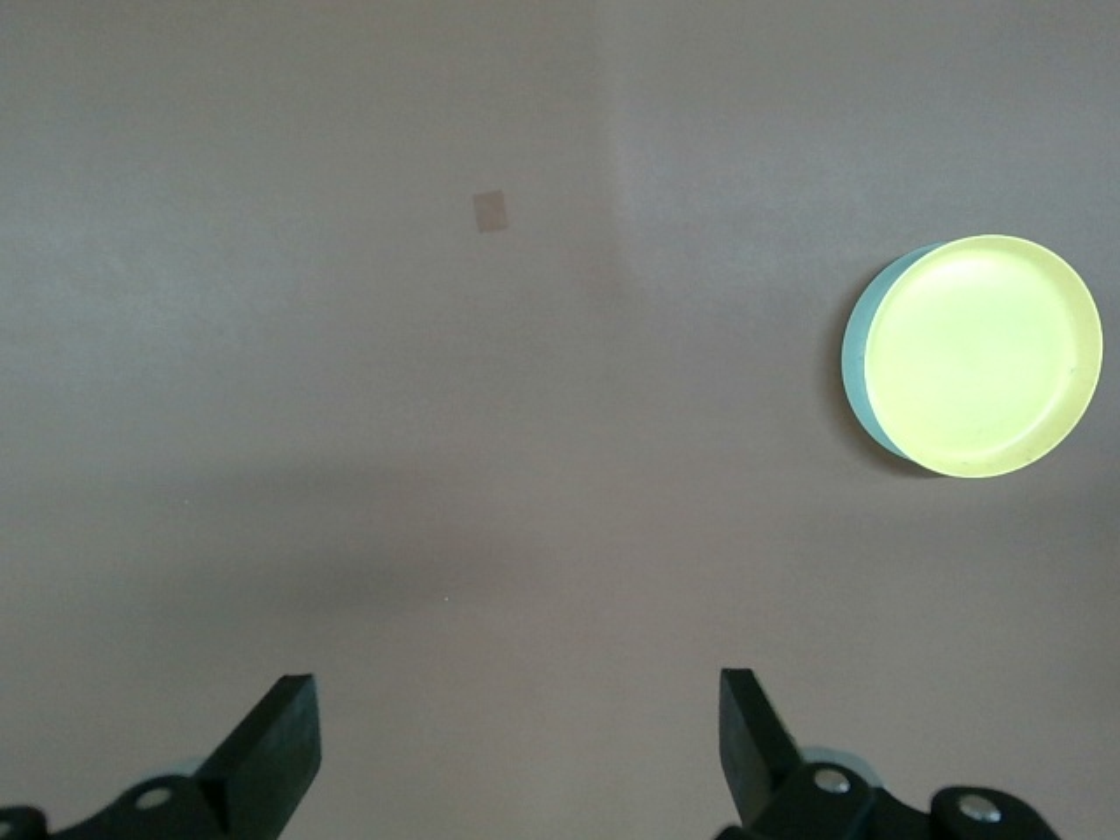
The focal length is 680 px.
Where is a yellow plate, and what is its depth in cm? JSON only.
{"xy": [986, 345], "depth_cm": 53.2}
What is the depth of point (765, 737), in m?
0.118
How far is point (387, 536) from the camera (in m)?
0.559
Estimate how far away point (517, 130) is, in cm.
51.8
